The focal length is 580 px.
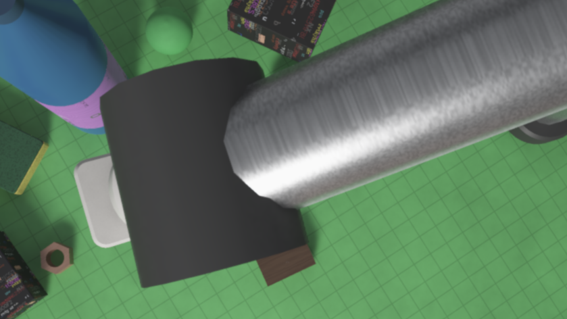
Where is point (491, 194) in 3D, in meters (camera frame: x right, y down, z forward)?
(0.264, 0.045, 0.738)

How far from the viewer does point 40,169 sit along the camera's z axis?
0.700m

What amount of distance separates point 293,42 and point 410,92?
1.633 feet

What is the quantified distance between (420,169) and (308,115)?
0.553 meters

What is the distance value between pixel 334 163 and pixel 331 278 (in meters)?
0.520

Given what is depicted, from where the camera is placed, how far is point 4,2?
0.409 m

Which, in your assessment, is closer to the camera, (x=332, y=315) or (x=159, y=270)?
(x=159, y=270)

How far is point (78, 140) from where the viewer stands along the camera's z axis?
70.8 cm

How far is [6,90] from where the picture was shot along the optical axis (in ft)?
2.328

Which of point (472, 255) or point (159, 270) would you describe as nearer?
point (159, 270)

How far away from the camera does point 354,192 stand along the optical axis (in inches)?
28.56

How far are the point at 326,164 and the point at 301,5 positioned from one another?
0.506 m

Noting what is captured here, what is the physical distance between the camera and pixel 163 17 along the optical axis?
26.72 inches

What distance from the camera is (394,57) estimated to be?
0.202 metres

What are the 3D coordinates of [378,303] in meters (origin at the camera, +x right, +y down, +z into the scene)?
(0.115, 0.175, 0.710)

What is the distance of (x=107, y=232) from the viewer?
0.376 m

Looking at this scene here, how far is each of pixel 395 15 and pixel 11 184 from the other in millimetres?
514

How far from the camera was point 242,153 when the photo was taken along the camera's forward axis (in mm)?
215

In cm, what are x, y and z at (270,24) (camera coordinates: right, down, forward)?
(-1.5, -15.7, 67.7)

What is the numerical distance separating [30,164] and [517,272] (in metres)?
0.603
